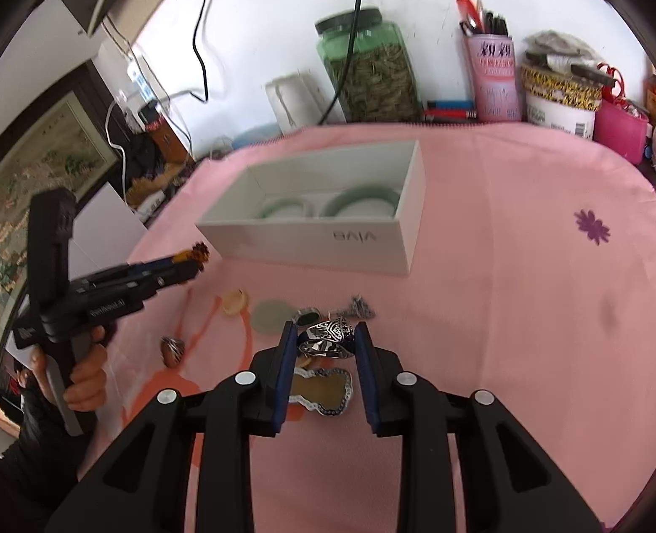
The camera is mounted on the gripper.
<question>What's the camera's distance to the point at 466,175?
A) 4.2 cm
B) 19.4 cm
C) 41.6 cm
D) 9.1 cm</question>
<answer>B) 19.4 cm</answer>
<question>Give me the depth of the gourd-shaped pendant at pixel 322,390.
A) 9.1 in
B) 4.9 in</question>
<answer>B) 4.9 in</answer>
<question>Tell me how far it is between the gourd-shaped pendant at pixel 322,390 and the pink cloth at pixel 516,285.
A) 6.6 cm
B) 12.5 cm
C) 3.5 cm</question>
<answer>B) 12.5 cm</answer>
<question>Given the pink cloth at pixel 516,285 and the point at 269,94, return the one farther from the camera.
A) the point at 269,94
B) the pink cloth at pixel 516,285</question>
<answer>A) the point at 269,94</answer>
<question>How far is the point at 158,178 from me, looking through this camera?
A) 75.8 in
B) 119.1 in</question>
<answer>A) 75.8 in</answer>
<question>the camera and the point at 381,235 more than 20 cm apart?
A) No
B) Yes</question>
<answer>A) No</answer>
